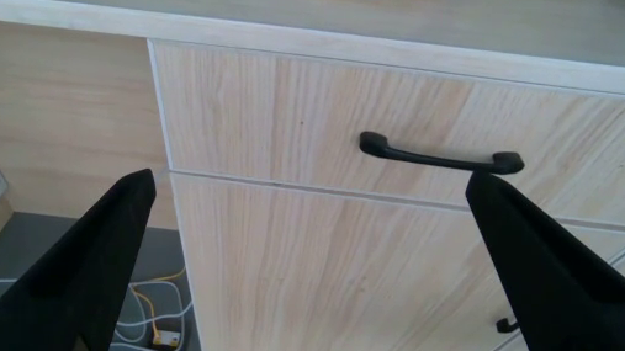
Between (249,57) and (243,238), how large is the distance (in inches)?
9.04

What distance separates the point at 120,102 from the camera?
0.94m

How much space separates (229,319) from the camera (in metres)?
0.61

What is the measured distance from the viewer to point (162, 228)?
4.170 feet

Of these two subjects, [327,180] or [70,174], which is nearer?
[327,180]

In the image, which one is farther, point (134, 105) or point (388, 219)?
point (134, 105)

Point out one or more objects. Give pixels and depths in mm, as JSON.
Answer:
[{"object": "black drawer handle", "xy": [438, 159], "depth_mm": 338}]

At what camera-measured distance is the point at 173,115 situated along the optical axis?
1.119ft

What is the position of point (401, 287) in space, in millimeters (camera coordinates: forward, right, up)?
(508, 111, -141)

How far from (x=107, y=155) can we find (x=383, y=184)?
91.9 cm

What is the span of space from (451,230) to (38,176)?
1.18m

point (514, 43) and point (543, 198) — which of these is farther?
point (543, 198)

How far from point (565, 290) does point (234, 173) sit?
0.33 metres

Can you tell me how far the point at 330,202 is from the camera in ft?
1.33

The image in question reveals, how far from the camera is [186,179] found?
39.6 cm

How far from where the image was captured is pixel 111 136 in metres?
1.01

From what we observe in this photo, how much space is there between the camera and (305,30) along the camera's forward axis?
27.9 cm

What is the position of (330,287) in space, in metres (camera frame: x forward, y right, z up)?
(0.520, 0.023, -0.147)
